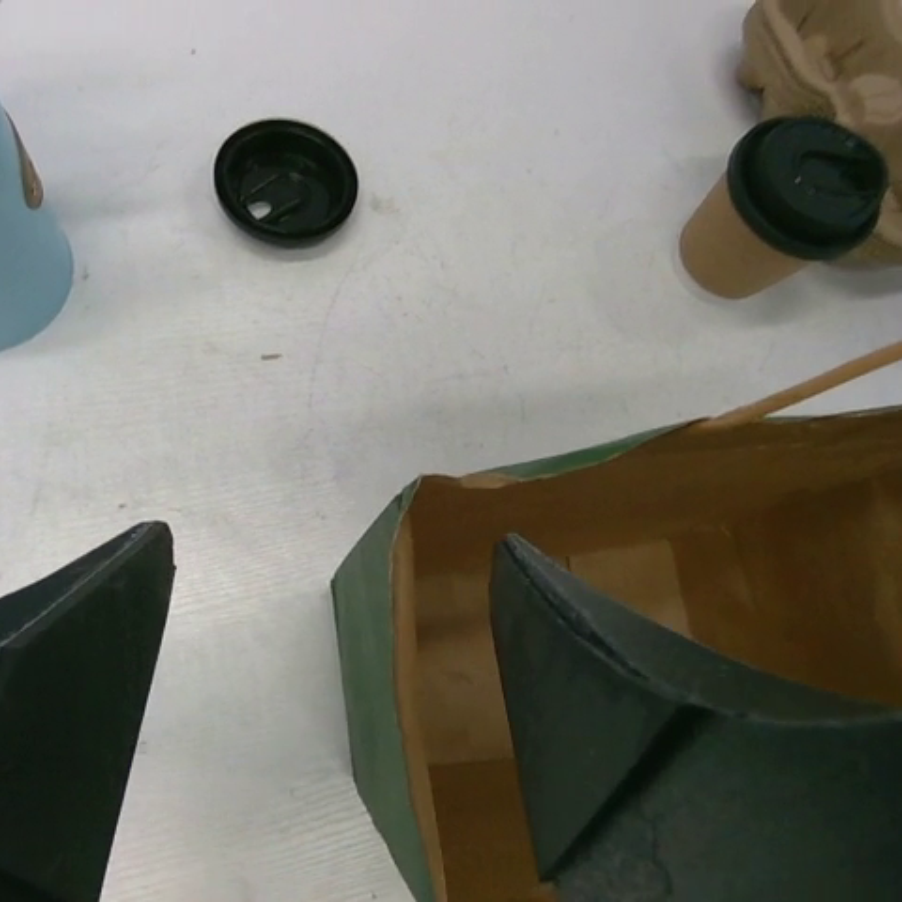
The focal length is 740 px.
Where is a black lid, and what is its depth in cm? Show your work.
Pixel: (805, 179)
Endpoints: (731, 156), (878, 215)
Apparent size = sqrt((878 - 731)^2 + (215 - 156)^2) = 158 px
Actual size ≈ 8.4 cm
Distance = focal length * actual size / apparent size = 740 * 8.4 / 158 = 39.3 cm
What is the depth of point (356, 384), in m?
0.452
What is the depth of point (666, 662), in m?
0.082
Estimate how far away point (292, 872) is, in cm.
38.1
